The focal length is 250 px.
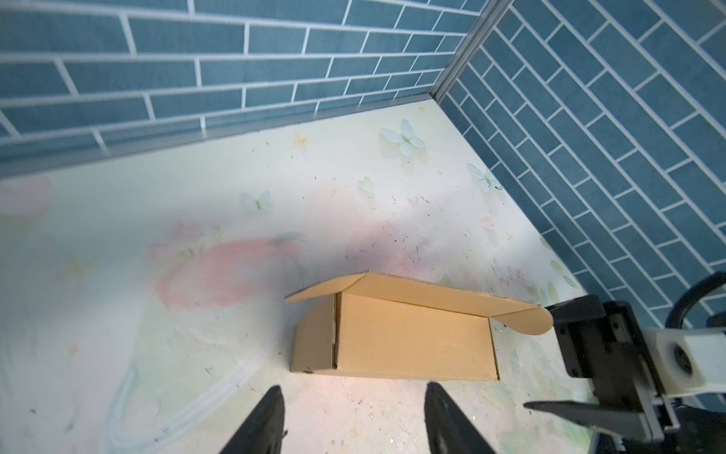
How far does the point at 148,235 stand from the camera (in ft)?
0.941

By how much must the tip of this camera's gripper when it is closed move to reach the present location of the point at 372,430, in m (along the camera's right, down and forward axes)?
(0.021, 0.155, 0.204)

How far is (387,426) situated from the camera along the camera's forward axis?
0.307m

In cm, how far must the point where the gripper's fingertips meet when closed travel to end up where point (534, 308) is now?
17.7

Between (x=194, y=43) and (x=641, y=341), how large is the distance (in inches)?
20.93

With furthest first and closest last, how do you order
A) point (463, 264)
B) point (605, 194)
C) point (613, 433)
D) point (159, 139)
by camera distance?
point (605, 194) → point (463, 264) → point (159, 139) → point (613, 433)

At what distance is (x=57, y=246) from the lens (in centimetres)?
25.1

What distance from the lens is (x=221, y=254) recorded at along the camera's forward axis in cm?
30.9

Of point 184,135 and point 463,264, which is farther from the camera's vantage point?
point 463,264

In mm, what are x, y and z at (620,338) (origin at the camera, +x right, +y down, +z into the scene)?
(242, 80, 230)

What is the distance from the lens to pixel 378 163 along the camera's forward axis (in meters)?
0.492

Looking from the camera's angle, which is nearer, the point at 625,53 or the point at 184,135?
the point at 184,135

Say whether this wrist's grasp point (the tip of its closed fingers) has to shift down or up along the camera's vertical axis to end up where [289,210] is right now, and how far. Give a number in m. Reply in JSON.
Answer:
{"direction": "up", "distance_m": 0.094}

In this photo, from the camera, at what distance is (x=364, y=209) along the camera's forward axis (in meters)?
0.432

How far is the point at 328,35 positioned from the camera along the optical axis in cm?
38.7

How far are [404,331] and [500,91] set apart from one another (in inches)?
27.20

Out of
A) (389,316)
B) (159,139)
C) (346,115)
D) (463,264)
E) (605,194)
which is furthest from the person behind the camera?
(605,194)

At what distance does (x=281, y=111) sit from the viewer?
0.453 m

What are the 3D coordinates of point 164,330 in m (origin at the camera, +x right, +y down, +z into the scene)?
(-0.194, 0.082, 0.258)

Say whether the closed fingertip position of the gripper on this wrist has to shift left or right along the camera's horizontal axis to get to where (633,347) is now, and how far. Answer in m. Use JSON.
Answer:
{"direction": "right", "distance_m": 0.247}

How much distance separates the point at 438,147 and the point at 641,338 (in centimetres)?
48.0

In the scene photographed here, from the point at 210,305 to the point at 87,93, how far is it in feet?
0.786

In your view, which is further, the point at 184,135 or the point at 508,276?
the point at 508,276

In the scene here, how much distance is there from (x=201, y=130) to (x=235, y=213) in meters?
0.140

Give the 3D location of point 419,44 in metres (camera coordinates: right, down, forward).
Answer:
(0.135, -0.387, 0.530)

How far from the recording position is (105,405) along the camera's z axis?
0.221 m

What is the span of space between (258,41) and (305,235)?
0.814 ft
